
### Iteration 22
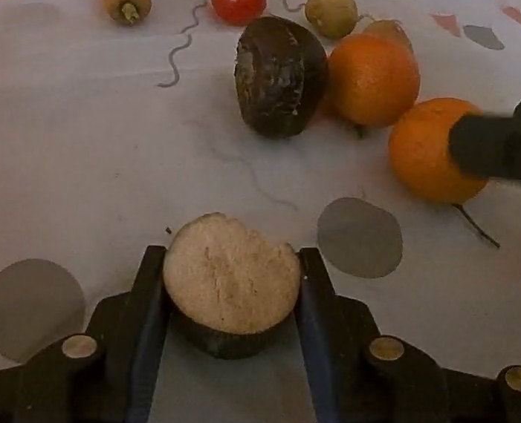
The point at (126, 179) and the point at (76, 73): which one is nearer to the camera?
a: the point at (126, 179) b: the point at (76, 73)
a: the point at (126, 179)

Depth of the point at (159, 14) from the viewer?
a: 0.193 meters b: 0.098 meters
a: 0.193 meters

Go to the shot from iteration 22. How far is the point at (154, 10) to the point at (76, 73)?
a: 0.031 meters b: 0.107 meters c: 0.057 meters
c: 0.057 meters

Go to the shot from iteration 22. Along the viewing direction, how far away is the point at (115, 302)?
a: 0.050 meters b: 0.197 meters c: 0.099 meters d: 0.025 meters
c: 0.099 meters


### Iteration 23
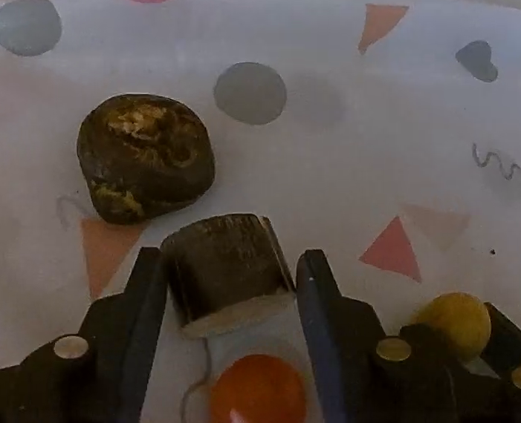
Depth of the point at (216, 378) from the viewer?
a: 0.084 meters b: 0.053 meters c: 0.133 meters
c: 0.133 meters


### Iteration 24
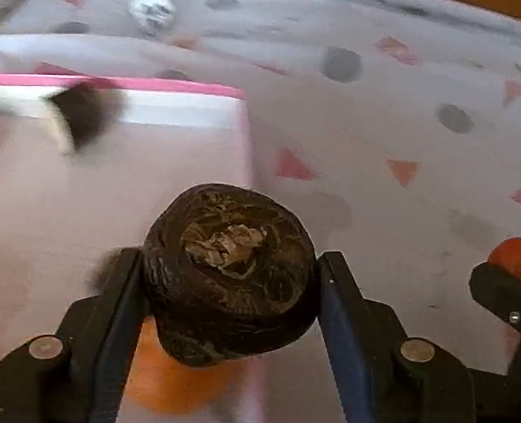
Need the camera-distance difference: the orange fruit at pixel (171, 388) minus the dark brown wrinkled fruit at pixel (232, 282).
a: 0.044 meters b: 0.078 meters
a: 0.044 meters

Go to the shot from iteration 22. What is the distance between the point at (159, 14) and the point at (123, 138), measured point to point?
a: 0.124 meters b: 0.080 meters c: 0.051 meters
b: 0.080 meters

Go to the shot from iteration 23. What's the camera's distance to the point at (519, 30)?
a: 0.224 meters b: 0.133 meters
a: 0.224 meters

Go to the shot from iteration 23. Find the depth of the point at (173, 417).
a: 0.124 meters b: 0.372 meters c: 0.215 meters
a: 0.124 meters

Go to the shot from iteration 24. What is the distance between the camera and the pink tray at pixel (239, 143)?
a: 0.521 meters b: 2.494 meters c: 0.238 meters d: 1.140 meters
c: 0.238 meters

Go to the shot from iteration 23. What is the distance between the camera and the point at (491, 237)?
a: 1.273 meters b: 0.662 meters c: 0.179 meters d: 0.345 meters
c: 0.179 meters

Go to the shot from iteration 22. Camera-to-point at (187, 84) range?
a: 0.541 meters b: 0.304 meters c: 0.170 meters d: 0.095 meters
c: 0.170 meters

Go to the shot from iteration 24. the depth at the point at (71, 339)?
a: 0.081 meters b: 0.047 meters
a: 0.081 meters

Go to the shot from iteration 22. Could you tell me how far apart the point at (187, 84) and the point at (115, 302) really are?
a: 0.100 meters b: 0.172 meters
a: 0.100 meters

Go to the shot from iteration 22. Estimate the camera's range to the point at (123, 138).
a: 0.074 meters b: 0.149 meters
b: 0.149 meters

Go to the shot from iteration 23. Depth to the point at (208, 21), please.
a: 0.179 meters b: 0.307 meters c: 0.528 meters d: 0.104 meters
a: 0.179 meters

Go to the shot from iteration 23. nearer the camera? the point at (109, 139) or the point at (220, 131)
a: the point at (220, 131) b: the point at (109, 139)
b: the point at (109, 139)

